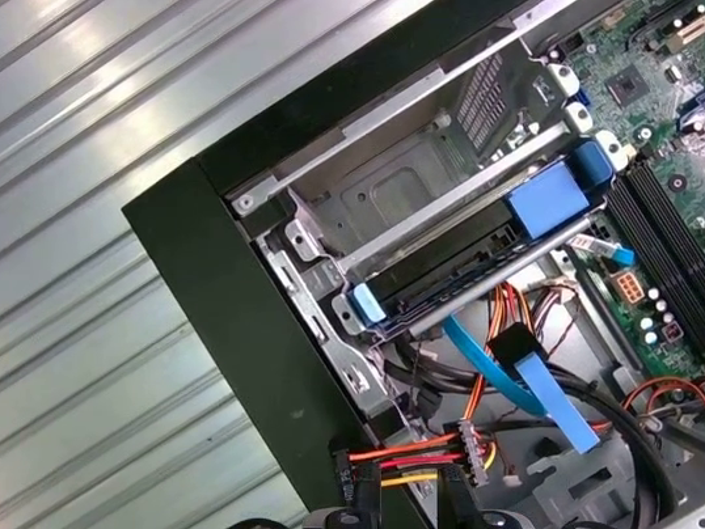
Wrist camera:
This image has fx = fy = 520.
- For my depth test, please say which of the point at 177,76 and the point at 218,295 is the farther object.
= point at 177,76
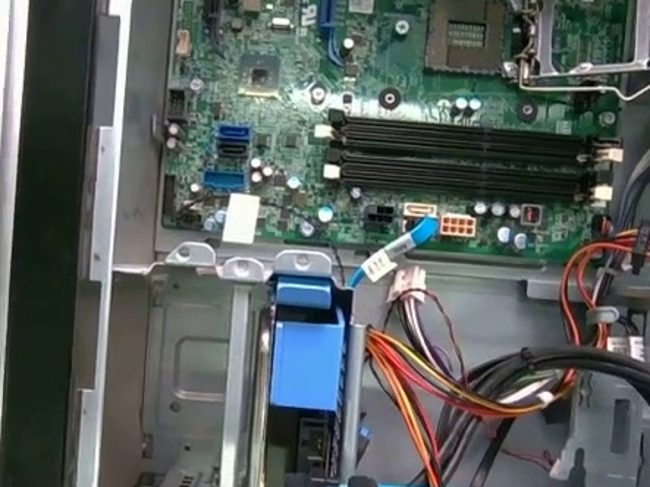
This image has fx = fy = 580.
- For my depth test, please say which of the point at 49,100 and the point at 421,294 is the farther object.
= point at 421,294
